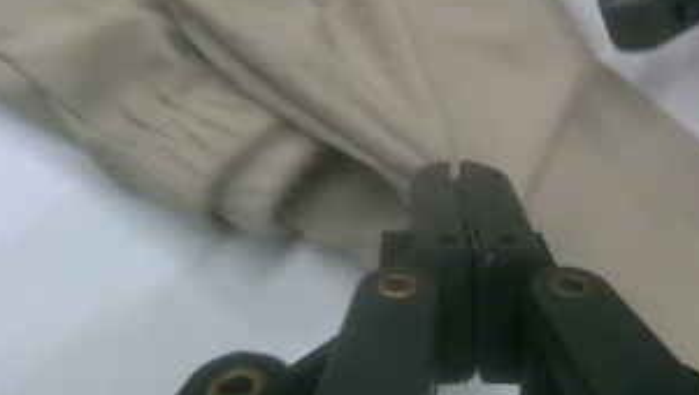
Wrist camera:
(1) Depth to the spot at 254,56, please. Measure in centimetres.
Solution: Approximately 12 centimeters.
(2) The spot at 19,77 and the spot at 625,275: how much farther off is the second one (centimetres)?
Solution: Approximately 2 centimeters.
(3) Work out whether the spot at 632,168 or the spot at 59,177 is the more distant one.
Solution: The spot at 632,168.
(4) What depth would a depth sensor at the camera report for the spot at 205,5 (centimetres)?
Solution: Approximately 13 centimeters.
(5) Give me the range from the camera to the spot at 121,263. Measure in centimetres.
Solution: Approximately 13 centimeters.
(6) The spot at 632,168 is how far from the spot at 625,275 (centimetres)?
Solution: Approximately 4 centimeters.
